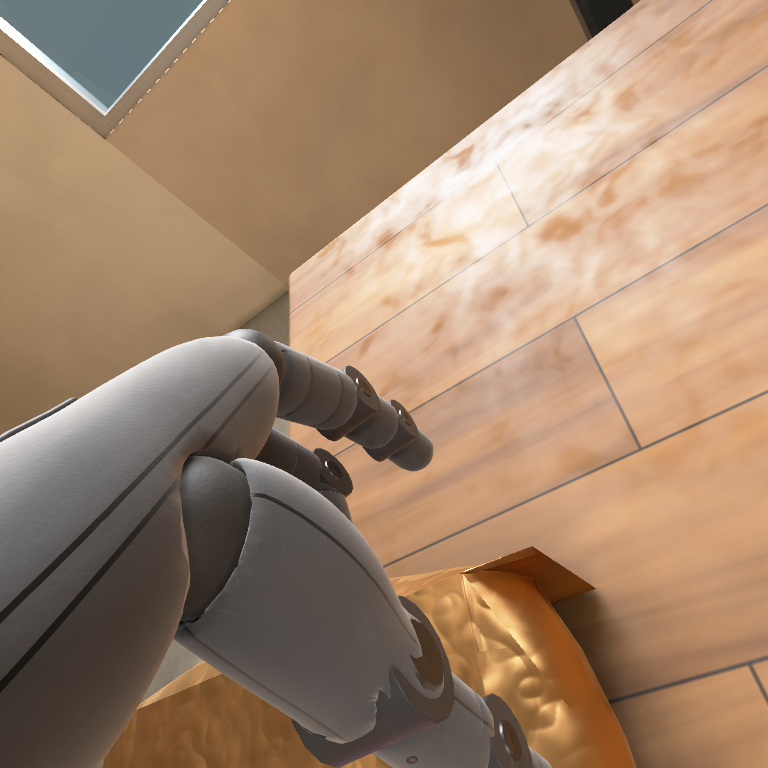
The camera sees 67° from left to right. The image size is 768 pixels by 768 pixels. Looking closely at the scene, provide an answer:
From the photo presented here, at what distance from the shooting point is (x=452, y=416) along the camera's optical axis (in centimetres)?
33.8

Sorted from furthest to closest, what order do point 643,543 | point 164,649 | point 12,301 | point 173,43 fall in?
point 12,301
point 173,43
point 643,543
point 164,649

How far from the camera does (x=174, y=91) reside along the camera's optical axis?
1.717 m

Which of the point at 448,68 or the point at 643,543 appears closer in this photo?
the point at 643,543

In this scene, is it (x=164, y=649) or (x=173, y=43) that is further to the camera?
(x=173, y=43)

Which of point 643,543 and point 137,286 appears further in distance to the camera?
point 137,286

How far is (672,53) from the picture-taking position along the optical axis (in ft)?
1.219

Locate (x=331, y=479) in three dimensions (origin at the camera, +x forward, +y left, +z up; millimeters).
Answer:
(172, 16, -28)

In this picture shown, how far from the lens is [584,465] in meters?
0.270

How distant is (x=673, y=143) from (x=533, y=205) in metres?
0.087

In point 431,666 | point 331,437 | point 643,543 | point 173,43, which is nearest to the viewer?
point 431,666

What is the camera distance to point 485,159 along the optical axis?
0.447 metres

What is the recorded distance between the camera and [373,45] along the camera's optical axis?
5.529ft

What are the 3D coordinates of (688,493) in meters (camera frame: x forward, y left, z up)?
(0.236, -0.124, -0.045)

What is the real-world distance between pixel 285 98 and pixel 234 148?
0.234m

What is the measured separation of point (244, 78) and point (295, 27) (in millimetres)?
209

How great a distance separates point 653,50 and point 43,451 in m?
0.448

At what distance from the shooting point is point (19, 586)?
0.185ft

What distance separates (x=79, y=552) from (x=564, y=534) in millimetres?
234

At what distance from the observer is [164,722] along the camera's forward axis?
0.276 m

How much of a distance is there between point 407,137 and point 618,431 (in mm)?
1831

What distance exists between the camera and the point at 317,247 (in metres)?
2.170

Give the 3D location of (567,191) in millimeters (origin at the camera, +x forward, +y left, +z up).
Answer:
(370, -118, 124)
